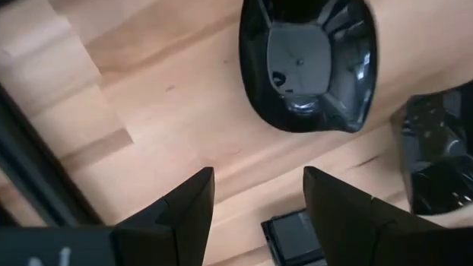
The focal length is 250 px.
Determine whether the surface at (x=143, y=190) is located at a distance greater than 9.1 cm from the camera. Yes
Estimate, in the real 3D scene, the distance from the square plate at pixel (x=292, y=237) to the angular plate at pixel (x=442, y=150). [centimeters] Close to 11.6 cm.
From the camera, how far is the angular plate at pixel (x=442, y=150) in centimeters? It's 15.7 cm away.
The square plate at pixel (x=292, y=237) is how far from the camera in centimeters? The camera is 18.3 cm from the square plate at pixel (x=292, y=237).
How far does the camera sit from the surface at (x=24, y=53) in centimeters? 15.2 cm from the camera.
Straight-line distance, the surface at (x=42, y=147) to the surface at (x=143, y=190) in centimeters? Roughly 7.1 cm.
Quick one: depth of the surface at (x=80, y=163) in centimeters? Depth: 17.0 cm.
